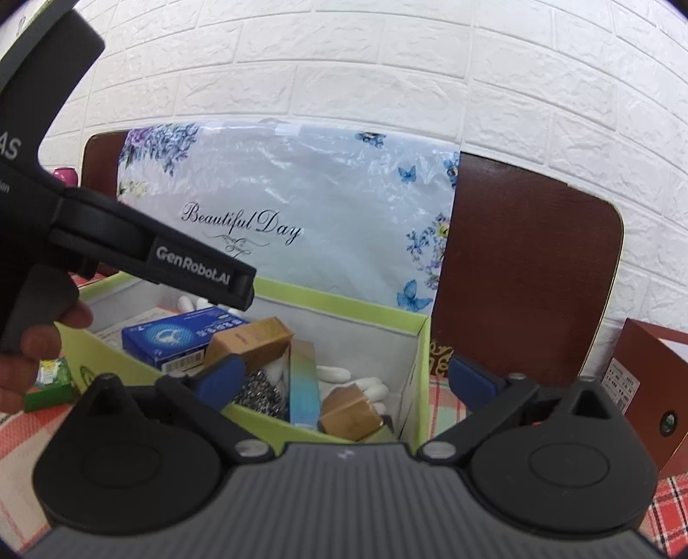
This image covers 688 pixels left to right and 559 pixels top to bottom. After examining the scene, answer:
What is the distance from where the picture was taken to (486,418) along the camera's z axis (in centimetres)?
6.7

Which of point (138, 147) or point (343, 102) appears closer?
point (343, 102)

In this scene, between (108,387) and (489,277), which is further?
(489,277)

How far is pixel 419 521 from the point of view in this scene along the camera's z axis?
3.8cm

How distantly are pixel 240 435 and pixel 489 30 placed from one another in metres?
0.424

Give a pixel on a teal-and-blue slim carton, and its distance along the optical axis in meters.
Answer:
(303, 387), 0.224 meters

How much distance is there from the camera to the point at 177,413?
2.78 inches

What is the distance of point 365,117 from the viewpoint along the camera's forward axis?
0.323m

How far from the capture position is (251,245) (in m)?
0.366

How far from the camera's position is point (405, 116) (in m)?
0.313

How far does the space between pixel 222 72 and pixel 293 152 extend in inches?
7.14

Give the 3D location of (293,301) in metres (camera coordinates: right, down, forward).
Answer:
(-0.047, 0.019, 0.290)

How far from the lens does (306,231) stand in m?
0.344

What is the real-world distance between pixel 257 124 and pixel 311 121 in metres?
0.064

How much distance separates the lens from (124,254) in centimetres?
8.5

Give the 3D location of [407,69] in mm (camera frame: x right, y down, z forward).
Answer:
(70, -235, 297)

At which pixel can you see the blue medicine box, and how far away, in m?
(181, 338), 0.222 m

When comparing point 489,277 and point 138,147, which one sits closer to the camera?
point 489,277

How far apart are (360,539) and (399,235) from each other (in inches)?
11.89
